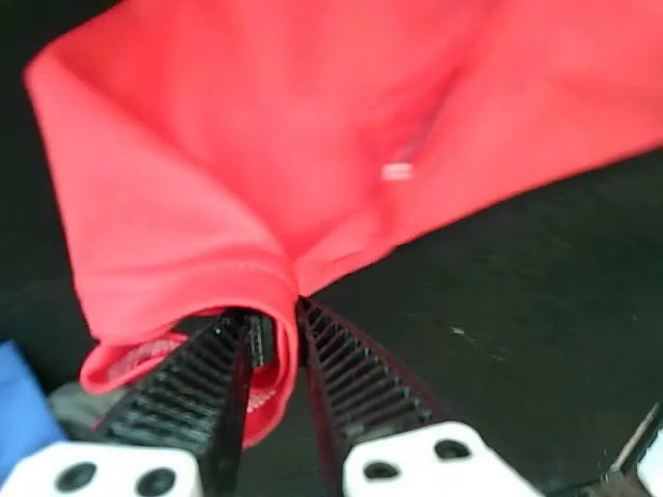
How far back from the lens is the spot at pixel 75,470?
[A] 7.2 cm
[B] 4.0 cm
[A] 7.2 cm

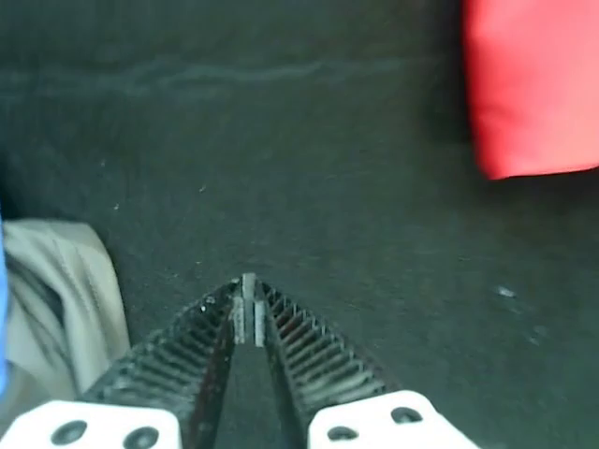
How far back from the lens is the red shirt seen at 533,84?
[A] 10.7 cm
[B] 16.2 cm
[B] 16.2 cm

